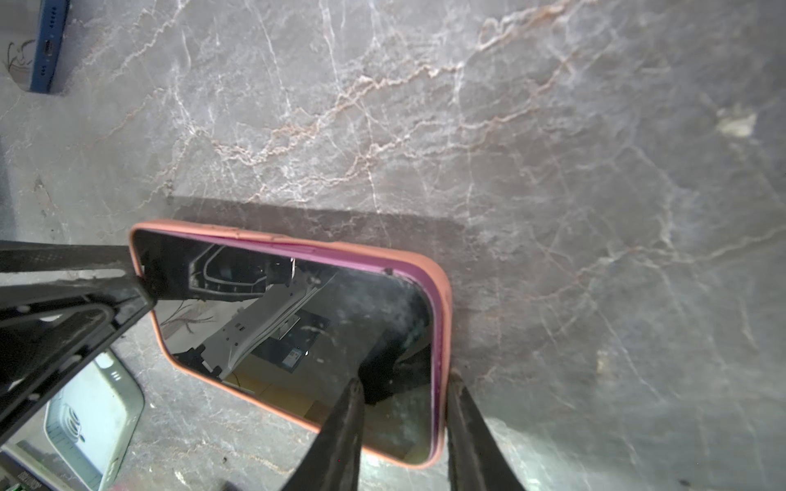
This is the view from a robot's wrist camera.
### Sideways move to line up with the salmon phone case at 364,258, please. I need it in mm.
left by 12 millimeters

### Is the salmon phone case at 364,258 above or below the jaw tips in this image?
above

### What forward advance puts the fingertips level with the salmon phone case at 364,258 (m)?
about 0.018 meters

